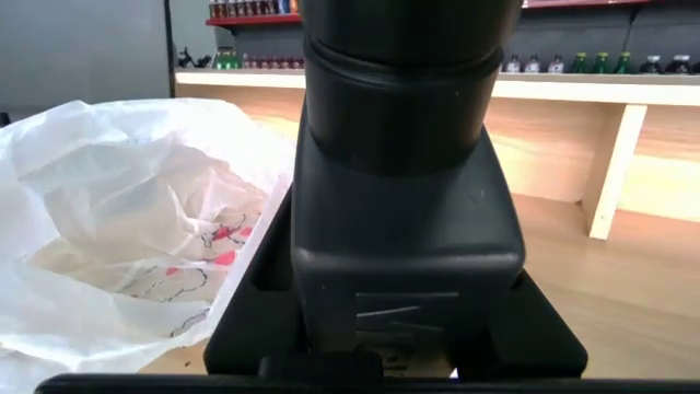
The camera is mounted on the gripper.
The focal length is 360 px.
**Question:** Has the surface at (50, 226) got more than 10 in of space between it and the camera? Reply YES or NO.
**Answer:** YES

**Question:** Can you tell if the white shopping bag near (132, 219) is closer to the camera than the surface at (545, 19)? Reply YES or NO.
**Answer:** YES

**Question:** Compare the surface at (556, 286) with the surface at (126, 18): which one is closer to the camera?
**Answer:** The surface at (556, 286) is nearer.

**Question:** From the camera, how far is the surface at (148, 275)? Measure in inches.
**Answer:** Approximately 15 in.

